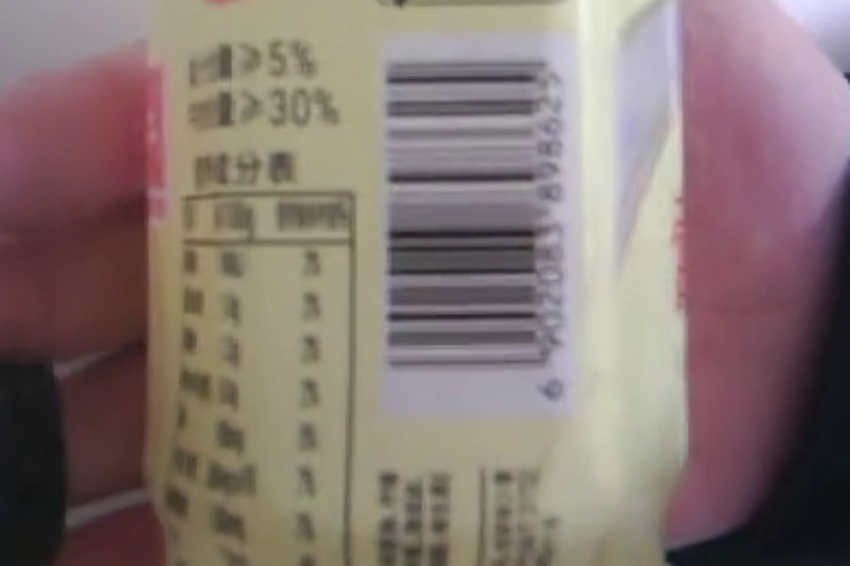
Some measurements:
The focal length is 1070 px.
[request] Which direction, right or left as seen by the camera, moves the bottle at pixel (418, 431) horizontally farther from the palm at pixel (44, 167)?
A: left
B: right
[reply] B
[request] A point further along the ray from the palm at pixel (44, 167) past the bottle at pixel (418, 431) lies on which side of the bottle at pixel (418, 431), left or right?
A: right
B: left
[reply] A
